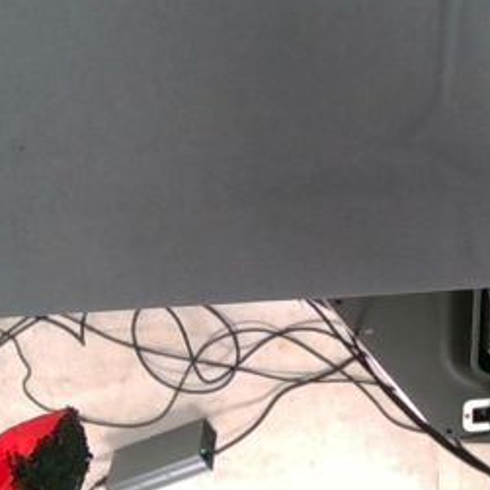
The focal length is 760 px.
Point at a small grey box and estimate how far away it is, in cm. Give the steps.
Location: (172, 455)
Opposite edges: (107, 478), (216, 440)
Span in pixels = √((216 − 107)² + (478 − 440)²) = 115 px
Physical span ≈ 21.8 cm
Distance = focal length × physical span / span in pixels = 760 × 21.8 / 115 = 144.1 cm
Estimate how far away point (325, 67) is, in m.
0.216
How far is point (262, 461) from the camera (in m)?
1.496
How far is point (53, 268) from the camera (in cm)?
24.7
